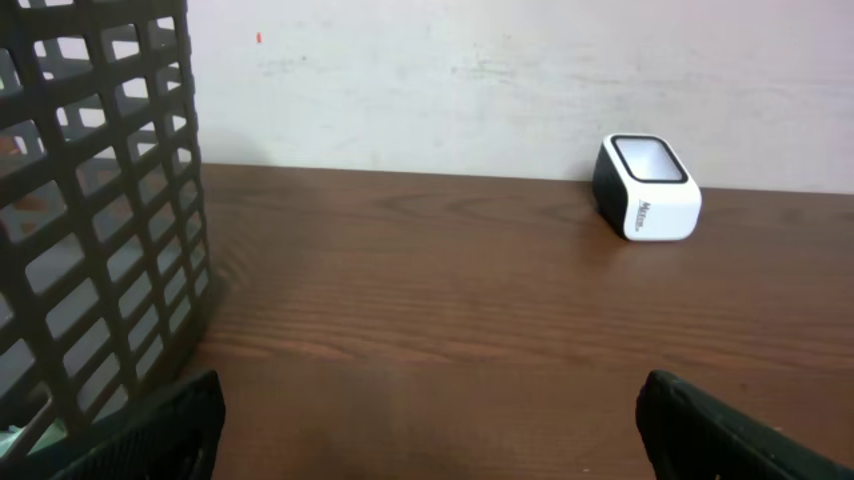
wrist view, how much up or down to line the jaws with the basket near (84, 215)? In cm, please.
up 0.4
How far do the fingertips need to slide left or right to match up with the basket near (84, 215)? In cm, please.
left 14.2
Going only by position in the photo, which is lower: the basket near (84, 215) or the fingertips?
the fingertips
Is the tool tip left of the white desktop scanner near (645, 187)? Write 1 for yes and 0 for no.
1
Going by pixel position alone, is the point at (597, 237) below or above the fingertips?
above
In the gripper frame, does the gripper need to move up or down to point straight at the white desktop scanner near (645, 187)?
down
